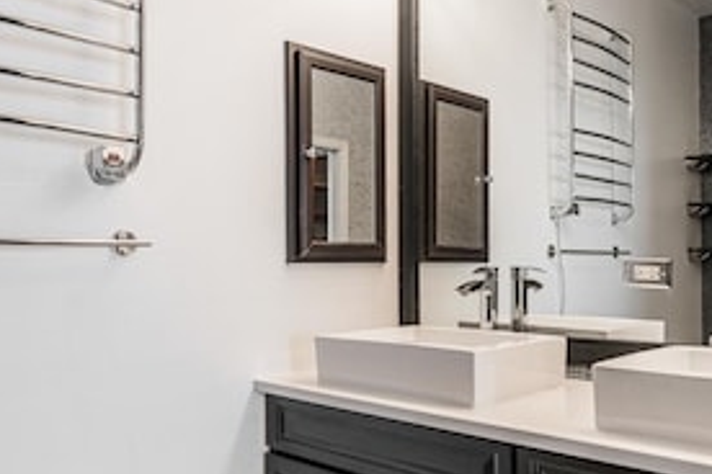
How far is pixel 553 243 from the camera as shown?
200 centimetres

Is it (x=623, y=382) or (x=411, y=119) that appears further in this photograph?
(x=411, y=119)

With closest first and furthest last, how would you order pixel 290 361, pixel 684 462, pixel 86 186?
1. pixel 684 462
2. pixel 86 186
3. pixel 290 361

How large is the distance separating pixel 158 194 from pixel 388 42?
0.92 metres

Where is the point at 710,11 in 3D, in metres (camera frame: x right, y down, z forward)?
(0.85, -0.54, 1.67)

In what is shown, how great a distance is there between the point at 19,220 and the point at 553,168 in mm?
1329

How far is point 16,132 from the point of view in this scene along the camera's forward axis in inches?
60.5

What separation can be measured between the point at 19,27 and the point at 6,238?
419 mm

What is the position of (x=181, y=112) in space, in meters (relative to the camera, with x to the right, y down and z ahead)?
(-0.40, -0.29, 1.80)

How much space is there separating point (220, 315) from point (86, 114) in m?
0.56

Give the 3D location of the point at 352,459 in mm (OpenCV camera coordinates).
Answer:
(-1, 517, 1672)

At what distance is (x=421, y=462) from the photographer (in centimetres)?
151

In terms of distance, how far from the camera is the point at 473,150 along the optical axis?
2185mm

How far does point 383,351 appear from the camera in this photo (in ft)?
5.49

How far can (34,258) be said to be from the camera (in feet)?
5.09

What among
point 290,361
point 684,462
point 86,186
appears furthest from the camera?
point 290,361

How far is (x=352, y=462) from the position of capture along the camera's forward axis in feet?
5.49

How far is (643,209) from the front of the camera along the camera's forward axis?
5.89 feet

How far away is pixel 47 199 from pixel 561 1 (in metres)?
1.40

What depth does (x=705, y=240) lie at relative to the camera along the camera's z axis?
1.66 m

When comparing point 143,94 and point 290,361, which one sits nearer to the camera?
point 143,94

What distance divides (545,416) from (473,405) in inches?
6.2
